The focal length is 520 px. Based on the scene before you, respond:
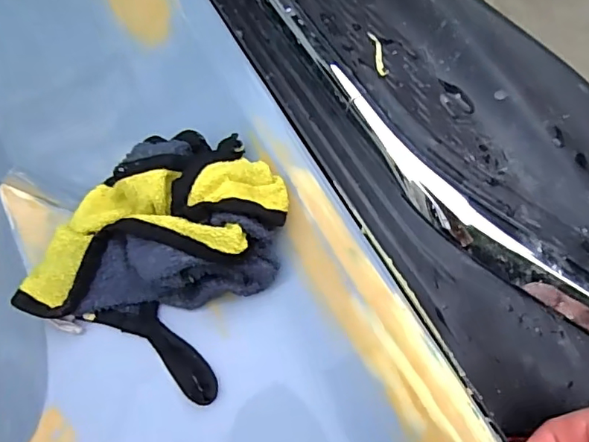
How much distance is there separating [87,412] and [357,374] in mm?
132

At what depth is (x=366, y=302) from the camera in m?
0.252

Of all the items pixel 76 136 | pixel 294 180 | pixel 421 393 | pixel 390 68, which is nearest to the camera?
pixel 421 393

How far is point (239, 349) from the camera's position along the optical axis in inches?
10.39

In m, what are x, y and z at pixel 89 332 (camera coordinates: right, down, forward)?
(-0.104, 0.057, 0.267)

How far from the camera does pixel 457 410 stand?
24.1cm

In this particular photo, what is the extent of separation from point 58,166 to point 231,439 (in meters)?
0.199

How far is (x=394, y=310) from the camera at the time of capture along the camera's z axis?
250 millimetres

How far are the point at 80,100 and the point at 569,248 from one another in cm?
30.7

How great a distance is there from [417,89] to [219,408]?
20.3cm

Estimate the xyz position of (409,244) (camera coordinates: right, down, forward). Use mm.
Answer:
(58, 12, 264)

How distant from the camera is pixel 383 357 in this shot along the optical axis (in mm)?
248

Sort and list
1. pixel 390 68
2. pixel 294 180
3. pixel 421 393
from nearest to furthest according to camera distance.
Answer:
pixel 421 393 → pixel 294 180 → pixel 390 68

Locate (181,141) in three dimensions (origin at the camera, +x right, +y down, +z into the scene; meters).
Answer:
(-0.057, -0.040, 0.263)

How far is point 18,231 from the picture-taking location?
11.19 inches

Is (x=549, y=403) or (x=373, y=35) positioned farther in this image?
(x=373, y=35)

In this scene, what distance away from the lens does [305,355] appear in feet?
0.845

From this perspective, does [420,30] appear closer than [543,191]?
No

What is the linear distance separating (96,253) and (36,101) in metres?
0.162

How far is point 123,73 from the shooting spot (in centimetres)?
33.5

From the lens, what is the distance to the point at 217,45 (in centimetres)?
30.9

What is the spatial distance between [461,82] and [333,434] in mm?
208
